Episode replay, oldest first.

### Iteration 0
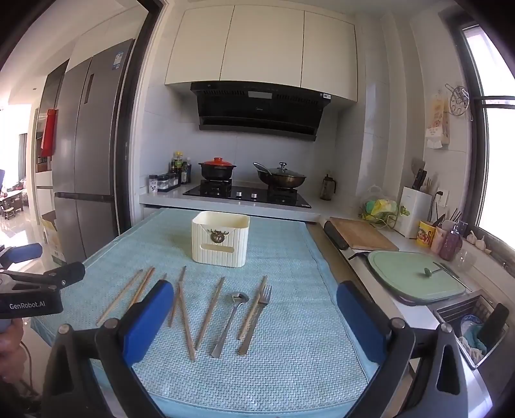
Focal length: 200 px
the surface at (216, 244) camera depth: 538 millimetres
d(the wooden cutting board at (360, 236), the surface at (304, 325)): 457 millimetres
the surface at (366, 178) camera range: 1004 millimetres

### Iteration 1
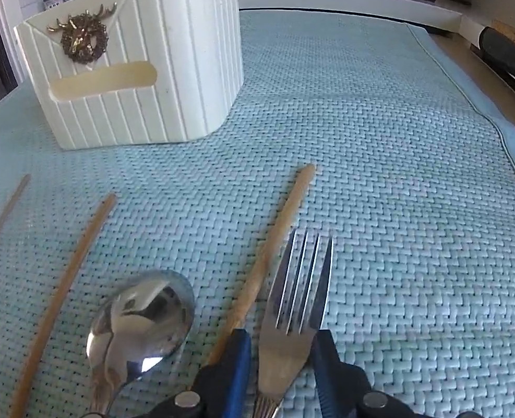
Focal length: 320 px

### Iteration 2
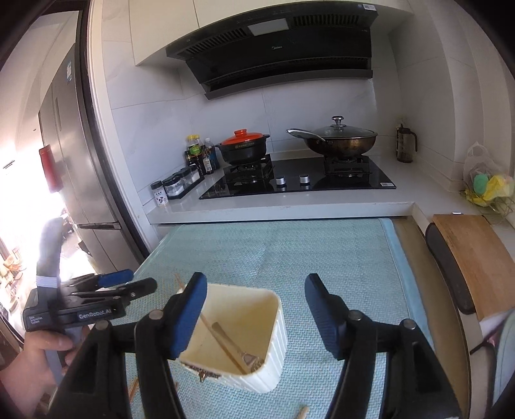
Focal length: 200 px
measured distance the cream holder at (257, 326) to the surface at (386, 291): 267 millimetres
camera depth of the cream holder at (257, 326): 281 millimetres

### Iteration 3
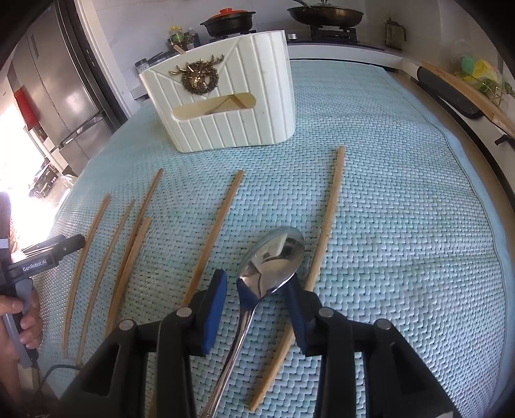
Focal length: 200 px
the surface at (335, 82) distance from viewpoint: 303 millimetres
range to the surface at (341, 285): 115 millimetres

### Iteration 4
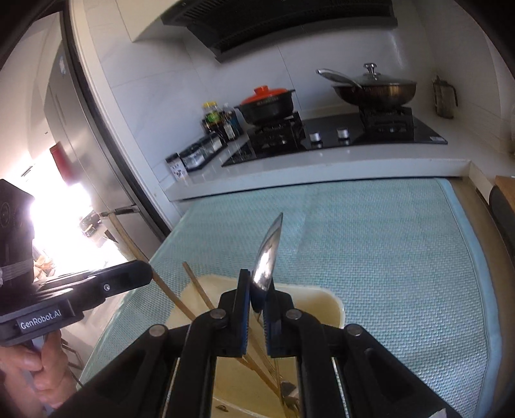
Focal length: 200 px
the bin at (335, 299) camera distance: 133 millimetres
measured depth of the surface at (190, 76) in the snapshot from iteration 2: 915 millimetres
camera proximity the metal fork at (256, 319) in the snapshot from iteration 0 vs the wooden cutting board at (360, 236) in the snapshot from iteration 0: the metal fork
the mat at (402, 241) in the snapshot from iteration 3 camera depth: 120 millimetres
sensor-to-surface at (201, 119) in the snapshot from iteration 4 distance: 909 millimetres
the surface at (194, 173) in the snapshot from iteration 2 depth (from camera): 982 millimetres
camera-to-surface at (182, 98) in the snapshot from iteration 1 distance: 199 millimetres
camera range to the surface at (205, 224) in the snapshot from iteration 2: 706 millimetres
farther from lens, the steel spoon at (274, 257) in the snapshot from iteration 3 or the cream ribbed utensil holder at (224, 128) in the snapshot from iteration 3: the cream ribbed utensil holder
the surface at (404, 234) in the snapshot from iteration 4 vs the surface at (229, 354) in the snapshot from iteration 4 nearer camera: the surface at (229, 354) in the snapshot from iteration 4
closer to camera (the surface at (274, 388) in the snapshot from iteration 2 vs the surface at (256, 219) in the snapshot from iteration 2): the surface at (274, 388) in the snapshot from iteration 2
